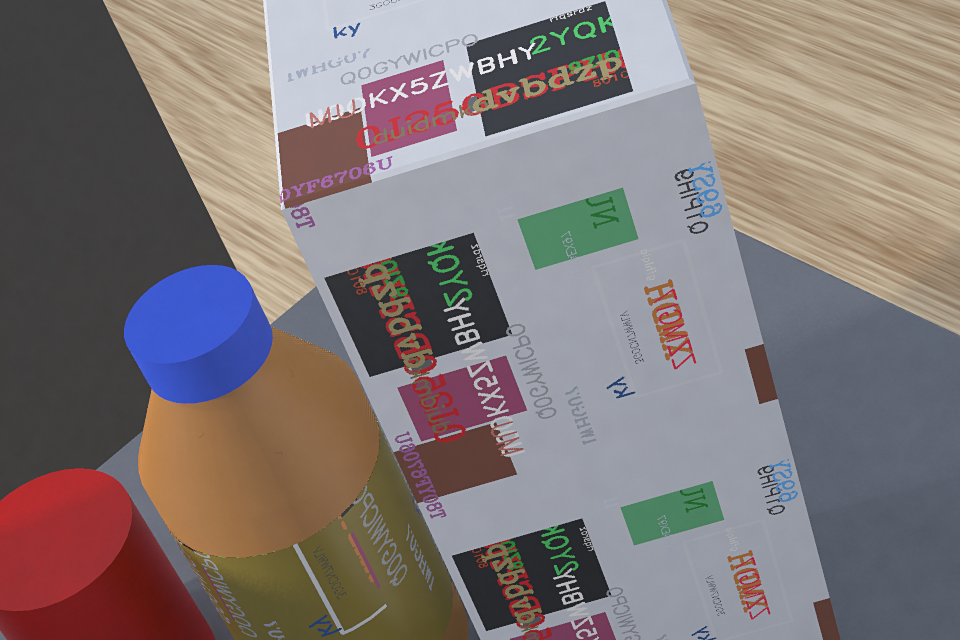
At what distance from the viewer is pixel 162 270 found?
39.77 inches

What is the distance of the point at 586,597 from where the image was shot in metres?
0.418

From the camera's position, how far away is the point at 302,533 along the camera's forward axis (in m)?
0.457

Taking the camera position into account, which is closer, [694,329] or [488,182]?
[488,182]

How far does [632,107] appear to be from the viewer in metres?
0.335

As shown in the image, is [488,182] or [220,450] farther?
[220,450]

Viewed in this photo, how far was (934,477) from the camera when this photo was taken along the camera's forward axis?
51.8 cm

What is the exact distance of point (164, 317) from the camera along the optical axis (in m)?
0.446

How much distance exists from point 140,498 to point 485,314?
257 mm

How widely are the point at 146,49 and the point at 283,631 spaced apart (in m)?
1.509

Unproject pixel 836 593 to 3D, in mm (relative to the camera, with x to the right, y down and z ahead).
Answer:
(88, 68, 501)

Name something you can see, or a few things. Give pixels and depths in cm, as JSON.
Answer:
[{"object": "bottle", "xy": [279, 474], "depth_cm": 44.9}]

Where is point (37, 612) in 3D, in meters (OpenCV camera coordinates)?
(-0.107, 0.071, 0.491)

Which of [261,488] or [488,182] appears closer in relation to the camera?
[488,182]

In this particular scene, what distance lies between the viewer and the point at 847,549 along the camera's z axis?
0.510 m

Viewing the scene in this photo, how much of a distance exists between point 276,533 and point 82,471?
0.086 meters

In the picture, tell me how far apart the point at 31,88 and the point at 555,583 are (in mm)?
572

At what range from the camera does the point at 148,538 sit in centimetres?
51.2
